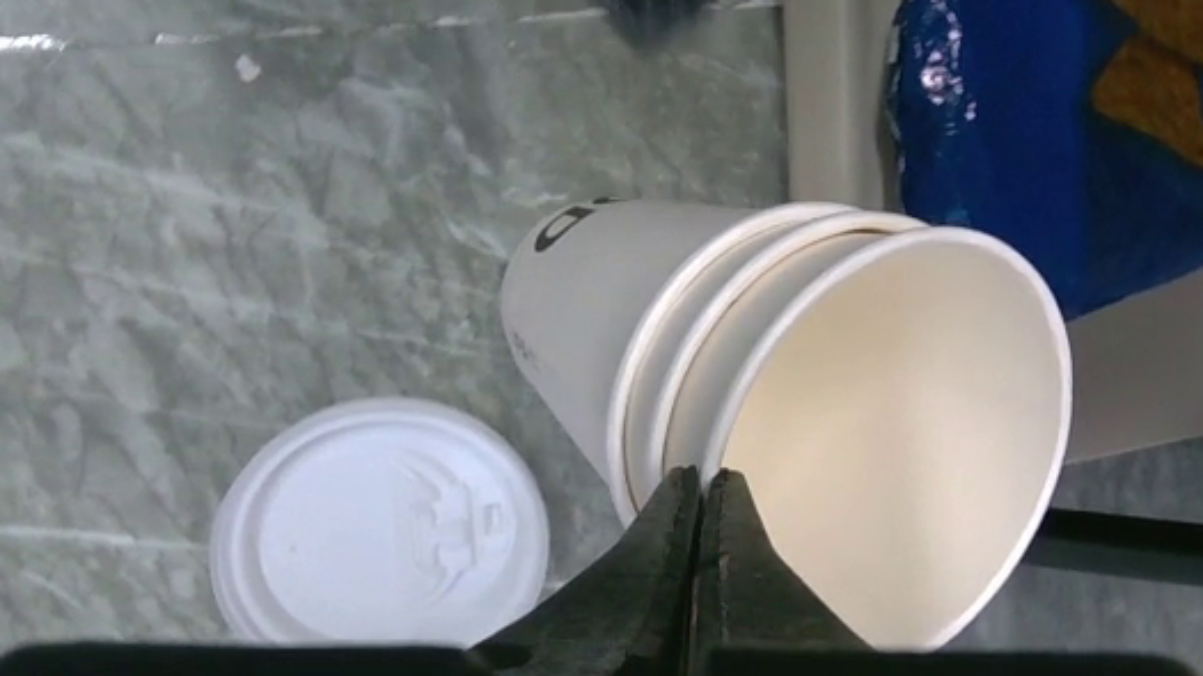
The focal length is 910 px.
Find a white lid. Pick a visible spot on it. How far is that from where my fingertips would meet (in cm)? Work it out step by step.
Where the fingertips would meet: pixel (704, 489), depth ≈ 14.9 cm
White lid: pixel (386, 521), depth ≈ 27.4 cm
Ahead = object depth - fingertip depth = 27.4 - 14.9 = 12.5 cm
Right of the fingertips ≈ -10.1 cm
Down from the fingertips ≈ 2.5 cm
Total distance = √(ahead² + right² + down²) = √(12.5² + (-10.1)² + 2.5²) = 16.3 cm
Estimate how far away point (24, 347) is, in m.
0.240
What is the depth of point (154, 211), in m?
0.244
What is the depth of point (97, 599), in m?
0.261
